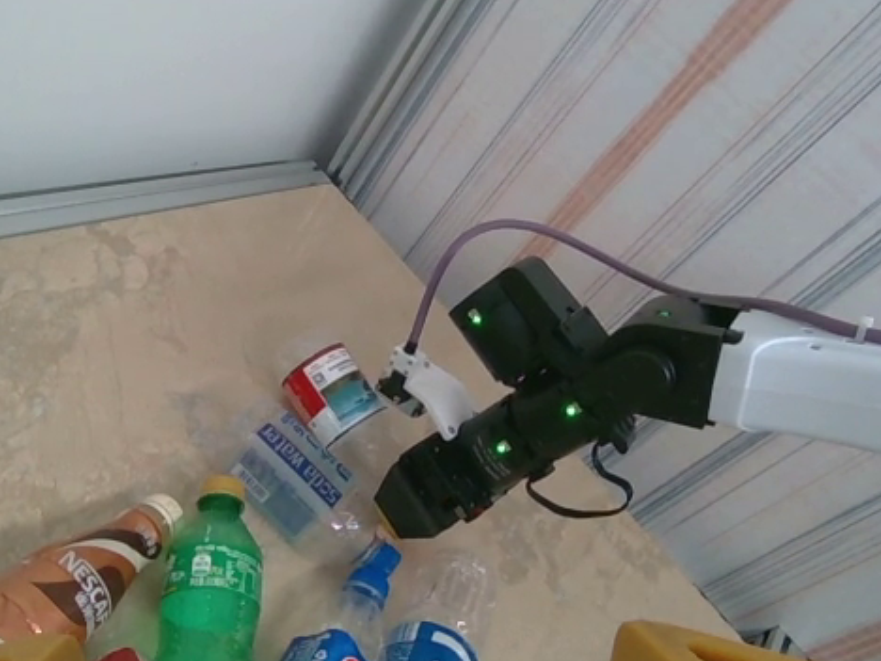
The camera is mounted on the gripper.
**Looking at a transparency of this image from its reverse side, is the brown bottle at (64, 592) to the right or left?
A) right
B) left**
A

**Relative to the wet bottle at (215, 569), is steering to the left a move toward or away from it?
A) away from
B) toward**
B

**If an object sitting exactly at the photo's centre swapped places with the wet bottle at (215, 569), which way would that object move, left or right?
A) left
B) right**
A

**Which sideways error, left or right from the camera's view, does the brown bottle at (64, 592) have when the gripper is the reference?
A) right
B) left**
B

